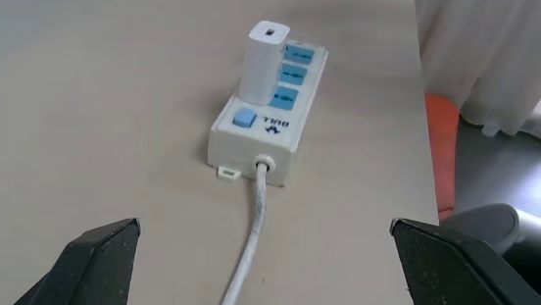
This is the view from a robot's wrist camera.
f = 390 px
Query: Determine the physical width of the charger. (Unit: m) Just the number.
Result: 0.022
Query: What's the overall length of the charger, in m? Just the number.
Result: 0.053
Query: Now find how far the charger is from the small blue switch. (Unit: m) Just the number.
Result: 0.037
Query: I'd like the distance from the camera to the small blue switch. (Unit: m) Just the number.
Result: 0.241
